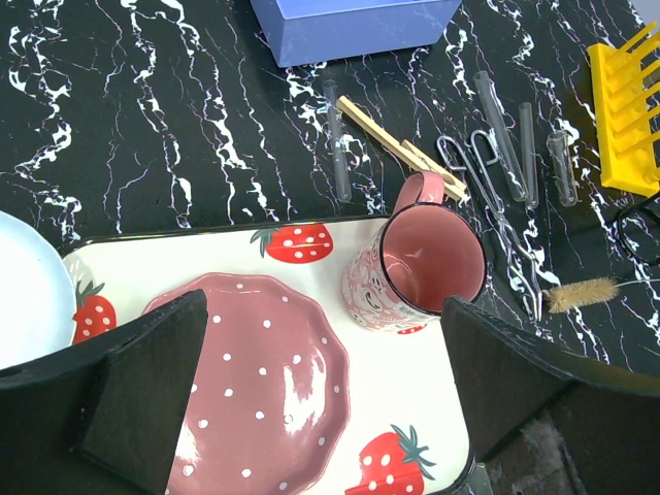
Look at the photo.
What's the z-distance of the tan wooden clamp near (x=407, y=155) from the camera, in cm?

Approximately 45.0 cm

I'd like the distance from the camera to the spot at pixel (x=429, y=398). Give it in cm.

Approximately 37.9 cm

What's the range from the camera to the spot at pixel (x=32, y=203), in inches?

Approximately 14.1 in

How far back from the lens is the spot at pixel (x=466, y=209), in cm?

Approximately 46.1 cm

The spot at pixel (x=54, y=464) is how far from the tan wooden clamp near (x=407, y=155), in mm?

Approximately 430 mm

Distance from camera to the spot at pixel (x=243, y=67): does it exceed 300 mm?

Yes

